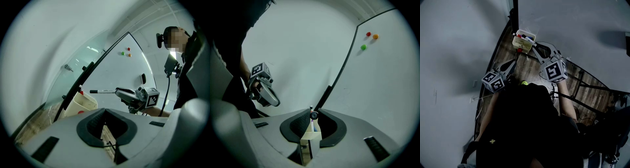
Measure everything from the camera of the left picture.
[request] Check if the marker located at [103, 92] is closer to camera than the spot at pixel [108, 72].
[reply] yes
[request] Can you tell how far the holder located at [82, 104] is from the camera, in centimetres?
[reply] It's about 21.8 centimetres away.
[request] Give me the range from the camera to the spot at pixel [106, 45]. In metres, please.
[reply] 1.639 metres, roughly.
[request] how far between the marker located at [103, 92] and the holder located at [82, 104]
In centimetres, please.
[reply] Approximately 12.2 centimetres.
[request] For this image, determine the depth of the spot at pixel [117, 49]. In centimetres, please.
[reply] The camera is 32.4 centimetres from the spot at pixel [117, 49].
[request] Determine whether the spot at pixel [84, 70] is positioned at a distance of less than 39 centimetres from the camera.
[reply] yes
